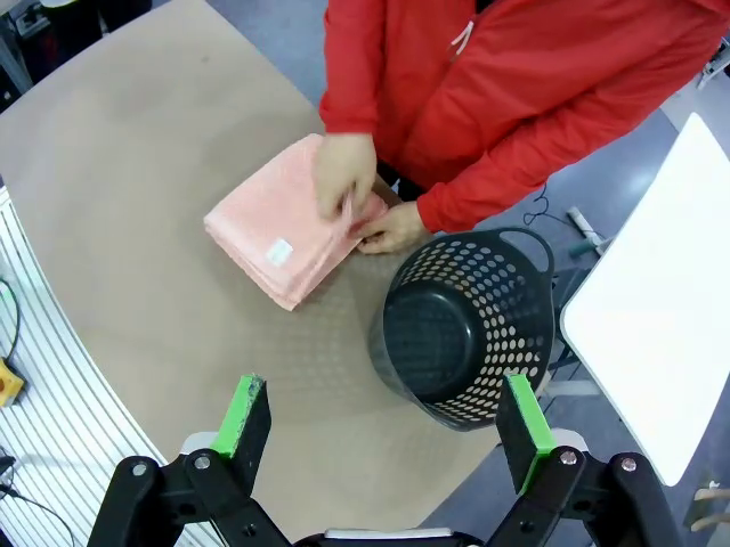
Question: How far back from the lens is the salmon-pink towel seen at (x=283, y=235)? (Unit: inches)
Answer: 24.1 inches.

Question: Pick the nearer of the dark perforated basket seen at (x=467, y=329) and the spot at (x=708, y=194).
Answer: The dark perforated basket seen at (x=467, y=329).

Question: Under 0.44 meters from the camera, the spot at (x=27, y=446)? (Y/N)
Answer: N.

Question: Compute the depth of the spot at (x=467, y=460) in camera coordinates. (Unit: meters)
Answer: 0.656 meters.

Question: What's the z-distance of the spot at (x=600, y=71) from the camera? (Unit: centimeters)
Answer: 37.9 centimeters.

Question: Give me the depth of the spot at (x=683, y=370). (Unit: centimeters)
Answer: 82.2 centimeters.

